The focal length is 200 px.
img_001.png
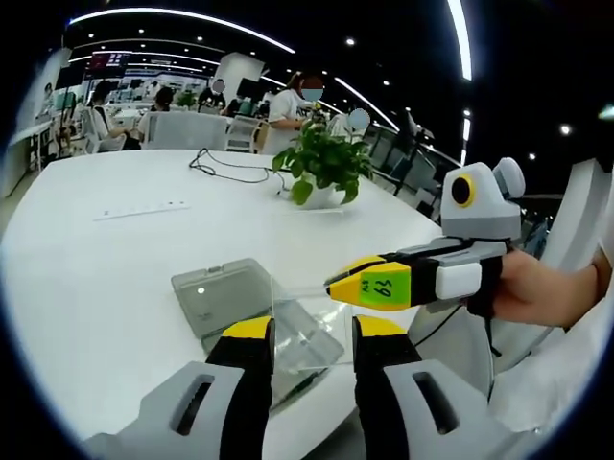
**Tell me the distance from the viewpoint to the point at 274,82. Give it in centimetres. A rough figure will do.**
440 centimeters

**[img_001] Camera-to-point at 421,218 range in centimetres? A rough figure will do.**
142 centimeters

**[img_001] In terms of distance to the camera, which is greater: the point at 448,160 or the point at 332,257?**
the point at 448,160

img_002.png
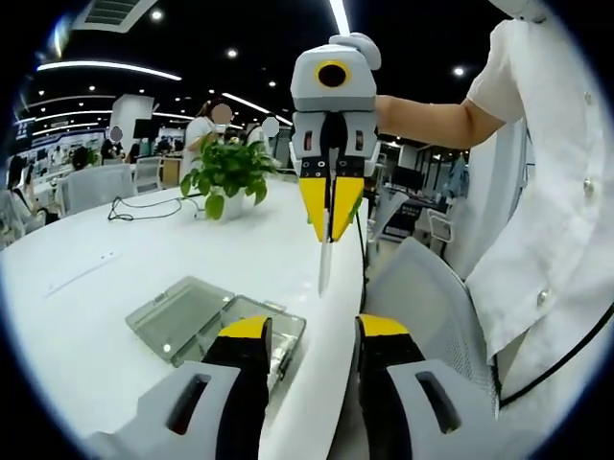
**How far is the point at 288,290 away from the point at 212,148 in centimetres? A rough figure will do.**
55 centimeters

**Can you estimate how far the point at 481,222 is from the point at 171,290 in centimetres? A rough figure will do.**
243 centimeters

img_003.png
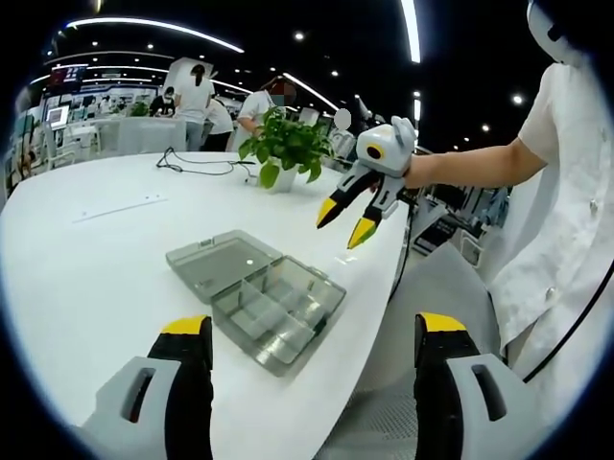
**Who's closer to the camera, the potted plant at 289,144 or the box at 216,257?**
the box

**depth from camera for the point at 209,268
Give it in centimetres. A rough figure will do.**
26 centimeters

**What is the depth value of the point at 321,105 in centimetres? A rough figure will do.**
478 centimeters

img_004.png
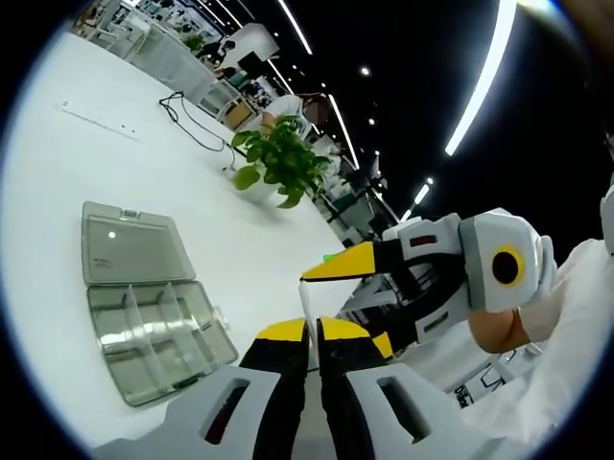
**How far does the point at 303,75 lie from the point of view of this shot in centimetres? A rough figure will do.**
439 centimeters

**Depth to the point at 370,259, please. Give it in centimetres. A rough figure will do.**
12 centimeters

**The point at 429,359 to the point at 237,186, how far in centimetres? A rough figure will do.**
240 centimeters

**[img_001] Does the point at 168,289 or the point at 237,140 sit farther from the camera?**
the point at 237,140

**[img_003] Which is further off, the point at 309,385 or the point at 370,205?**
the point at 370,205

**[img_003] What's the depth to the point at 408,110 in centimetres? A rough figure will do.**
393 centimeters

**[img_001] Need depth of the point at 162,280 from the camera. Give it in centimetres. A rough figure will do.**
27 centimeters

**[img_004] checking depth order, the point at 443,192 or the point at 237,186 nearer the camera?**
the point at 237,186

